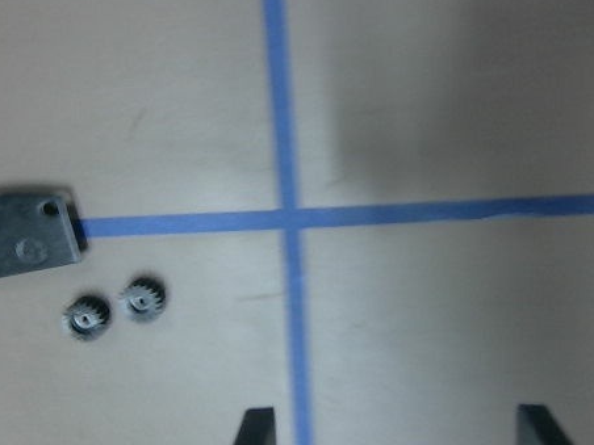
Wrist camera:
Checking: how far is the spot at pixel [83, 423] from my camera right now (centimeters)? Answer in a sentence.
The distance between the lens and the spot at pixel [83, 423] is 37.1 centimetres.
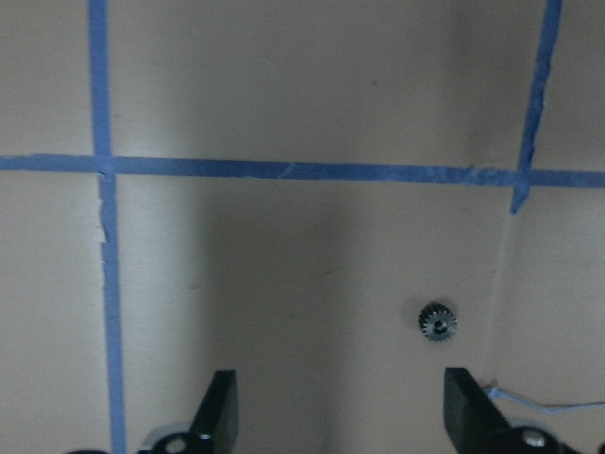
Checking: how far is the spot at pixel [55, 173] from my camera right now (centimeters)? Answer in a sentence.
The distance between the lens and the spot at pixel [55, 173] is 23.1 centimetres.
